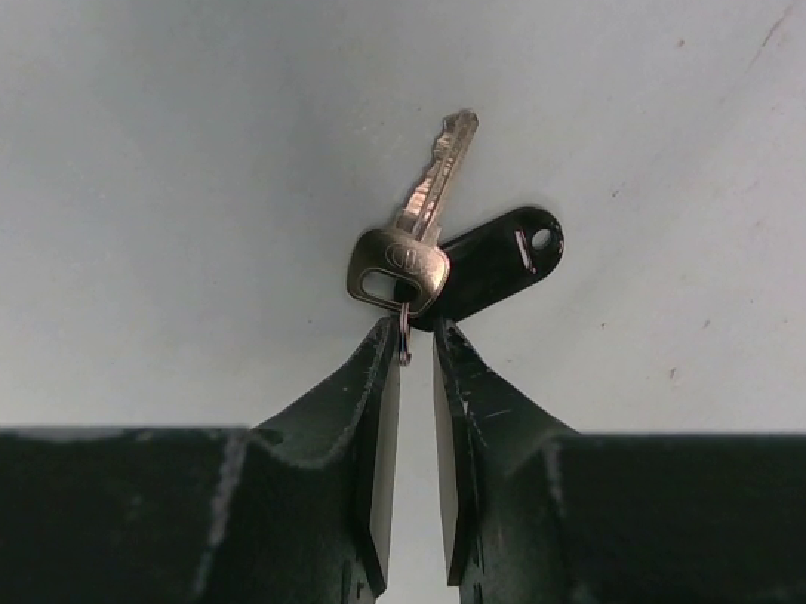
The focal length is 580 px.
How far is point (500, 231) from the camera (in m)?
0.15
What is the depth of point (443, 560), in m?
0.20
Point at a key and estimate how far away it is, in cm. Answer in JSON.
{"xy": [402, 250], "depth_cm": 14.3}
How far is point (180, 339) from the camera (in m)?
0.14
